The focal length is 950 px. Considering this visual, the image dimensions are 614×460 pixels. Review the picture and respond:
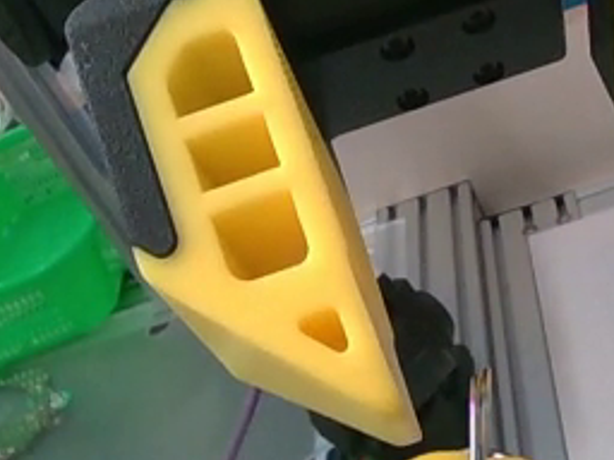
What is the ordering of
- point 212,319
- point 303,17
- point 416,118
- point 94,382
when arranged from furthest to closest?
point 94,382, point 416,118, point 303,17, point 212,319

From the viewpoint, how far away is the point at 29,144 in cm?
117.5

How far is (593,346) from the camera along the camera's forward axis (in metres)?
0.62

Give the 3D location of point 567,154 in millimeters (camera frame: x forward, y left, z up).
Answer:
(817, -232, 67)

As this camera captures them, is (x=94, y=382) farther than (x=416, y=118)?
Yes

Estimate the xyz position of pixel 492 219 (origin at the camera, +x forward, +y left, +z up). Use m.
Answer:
(0.822, -0.164, 0.009)

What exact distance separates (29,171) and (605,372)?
0.80 m

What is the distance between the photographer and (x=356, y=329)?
11.9 centimetres

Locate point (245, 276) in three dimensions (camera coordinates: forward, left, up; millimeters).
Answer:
(131, 8, -6)

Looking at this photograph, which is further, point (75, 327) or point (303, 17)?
point (75, 327)

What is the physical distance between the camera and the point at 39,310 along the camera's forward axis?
897 mm

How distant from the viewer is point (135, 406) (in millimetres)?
808

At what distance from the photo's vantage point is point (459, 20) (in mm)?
170

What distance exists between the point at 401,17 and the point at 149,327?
2.460ft

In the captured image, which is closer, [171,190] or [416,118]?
[171,190]

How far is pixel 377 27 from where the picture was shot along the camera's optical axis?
17.1 cm

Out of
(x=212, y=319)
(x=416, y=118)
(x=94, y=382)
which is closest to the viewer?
(x=212, y=319)

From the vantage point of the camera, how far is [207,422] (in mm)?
747

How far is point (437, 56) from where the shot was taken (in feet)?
0.58

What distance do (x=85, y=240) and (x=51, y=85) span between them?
147 millimetres

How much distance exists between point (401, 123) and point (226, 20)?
693 mm

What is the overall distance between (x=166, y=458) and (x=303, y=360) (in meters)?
0.65

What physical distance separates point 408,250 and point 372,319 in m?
0.69
